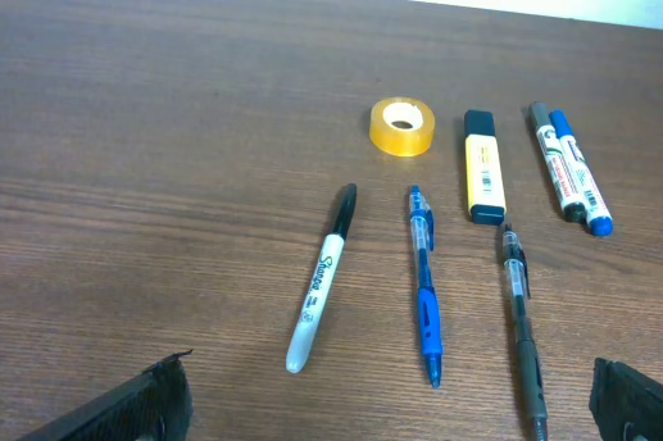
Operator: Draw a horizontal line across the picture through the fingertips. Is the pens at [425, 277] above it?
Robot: yes
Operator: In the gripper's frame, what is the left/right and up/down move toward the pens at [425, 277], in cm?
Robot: right 1.7 centimetres and down 6.0 centimetres
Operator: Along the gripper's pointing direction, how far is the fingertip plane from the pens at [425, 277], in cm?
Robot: approx. 14.5 centimetres
